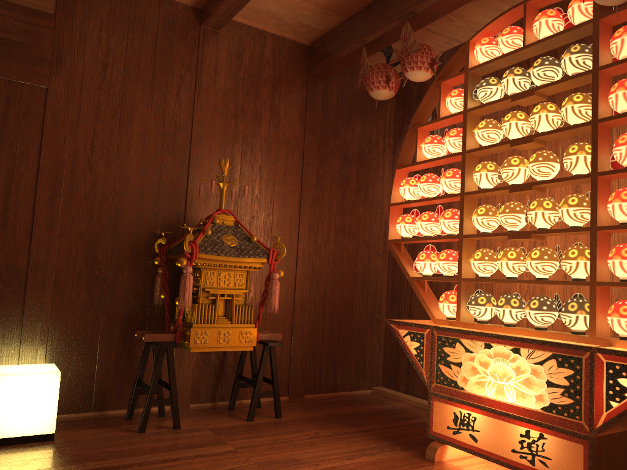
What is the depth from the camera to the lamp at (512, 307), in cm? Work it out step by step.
Opposite edges: (514, 292), (514, 326)
Physical size parallel to the image plane ~ 16.0 cm
Size in the image = 326 - 292 = 34 px
Focal length ~ 540 px
Depth = focal length * physical size / size in the image = 540 * 16.0 / 34 = 254.1 cm
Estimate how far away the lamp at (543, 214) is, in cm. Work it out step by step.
Opposite edges: (526, 212), (559, 212)
Physical size parallel to the image plane ~ 14.6 cm
Size in the image = 559 - 526 = 33 px
Depth = focal length * physical size / size in the image = 540 * 14.6 / 33 = 238.9 cm
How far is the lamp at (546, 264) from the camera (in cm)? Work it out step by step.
Opposite edges: (526, 261), (560, 261)
Physical size parallel to the image plane ~ 15.3 cm
Size in the image = 560 - 526 = 34 px
Depth = focal length * physical size / size in the image = 540 * 15.3 / 34 = 243.0 cm
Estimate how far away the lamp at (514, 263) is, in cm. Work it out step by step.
Opposite edges: (512, 247), (512, 278)
Physical size parallel to the image plane ~ 14.8 cm
Size in the image = 278 - 247 = 31 px
Depth = focal length * physical size / size in the image = 540 * 14.8 / 31 = 257.8 cm
